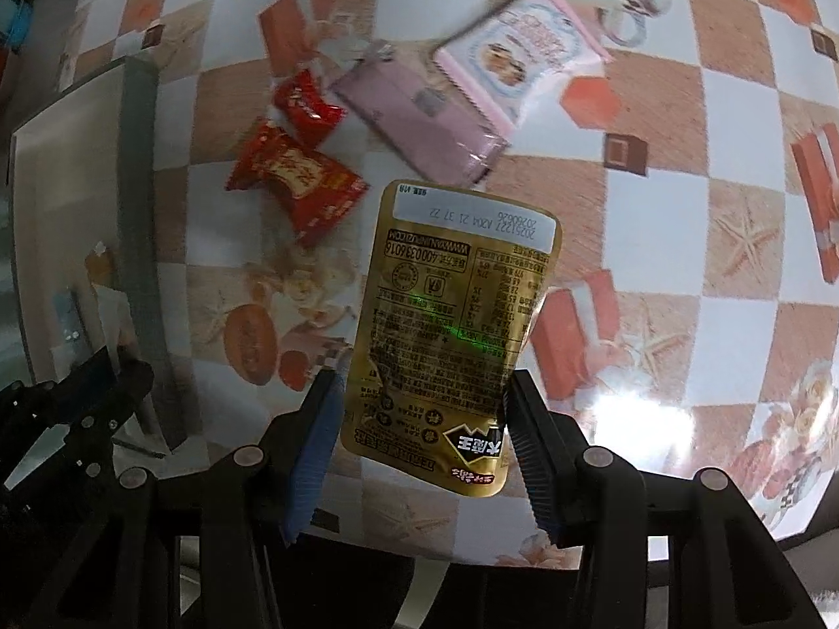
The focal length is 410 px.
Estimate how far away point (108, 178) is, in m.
0.25
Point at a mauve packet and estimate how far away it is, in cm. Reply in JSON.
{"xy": [439, 136], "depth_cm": 19.7}
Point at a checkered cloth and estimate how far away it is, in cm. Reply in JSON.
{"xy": [730, 308], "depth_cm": 18.8}
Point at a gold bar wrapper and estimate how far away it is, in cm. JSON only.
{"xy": [461, 267], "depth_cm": 11.6}
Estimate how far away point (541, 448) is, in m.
0.08
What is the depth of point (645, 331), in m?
0.20
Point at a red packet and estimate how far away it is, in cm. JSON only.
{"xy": [312, 187], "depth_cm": 20.8}
